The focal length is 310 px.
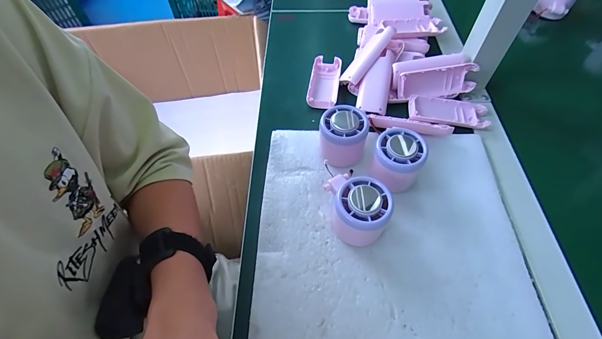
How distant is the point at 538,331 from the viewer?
0.931 ft

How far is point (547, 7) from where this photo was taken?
1.823ft

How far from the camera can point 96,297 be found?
0.255 m

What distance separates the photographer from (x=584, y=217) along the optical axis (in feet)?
2.563

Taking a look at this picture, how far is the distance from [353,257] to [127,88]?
0.281 m

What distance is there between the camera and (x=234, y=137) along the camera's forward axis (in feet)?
3.202

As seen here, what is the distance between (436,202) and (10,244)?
1.206 feet

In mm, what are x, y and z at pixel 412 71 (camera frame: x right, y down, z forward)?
(154, -134, 430)

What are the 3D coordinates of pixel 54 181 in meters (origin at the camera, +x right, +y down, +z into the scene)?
(-0.164, 0.008, 0.207)

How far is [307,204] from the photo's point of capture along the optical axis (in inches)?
14.08

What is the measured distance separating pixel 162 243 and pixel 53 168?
94mm

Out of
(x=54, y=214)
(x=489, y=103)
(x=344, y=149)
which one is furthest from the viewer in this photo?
(x=489, y=103)

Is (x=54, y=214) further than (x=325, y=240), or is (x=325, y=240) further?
(x=325, y=240)

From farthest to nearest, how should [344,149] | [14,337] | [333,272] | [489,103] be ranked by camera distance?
[489,103] > [344,149] > [333,272] > [14,337]

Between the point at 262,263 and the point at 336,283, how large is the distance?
0.254 feet

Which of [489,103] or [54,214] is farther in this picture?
[489,103]

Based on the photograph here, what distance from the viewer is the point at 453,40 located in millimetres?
573

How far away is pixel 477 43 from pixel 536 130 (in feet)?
1.577

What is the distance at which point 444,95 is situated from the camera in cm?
45.1

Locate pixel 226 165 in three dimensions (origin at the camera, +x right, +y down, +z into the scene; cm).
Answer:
(-12.5, -0.6, 52.4)

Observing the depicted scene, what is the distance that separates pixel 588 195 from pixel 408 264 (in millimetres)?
732

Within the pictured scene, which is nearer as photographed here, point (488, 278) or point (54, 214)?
point (54, 214)

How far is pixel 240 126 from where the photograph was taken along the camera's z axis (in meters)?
0.972
